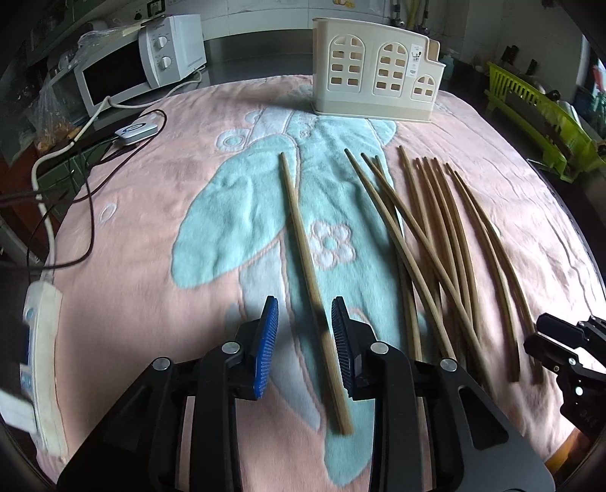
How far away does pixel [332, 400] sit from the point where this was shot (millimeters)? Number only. 109
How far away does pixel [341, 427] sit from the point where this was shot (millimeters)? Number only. 99
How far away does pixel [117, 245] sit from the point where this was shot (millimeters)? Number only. 161
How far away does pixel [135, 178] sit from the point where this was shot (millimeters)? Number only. 215
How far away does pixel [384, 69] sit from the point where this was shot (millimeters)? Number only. 230
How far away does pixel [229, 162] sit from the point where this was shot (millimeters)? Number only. 222
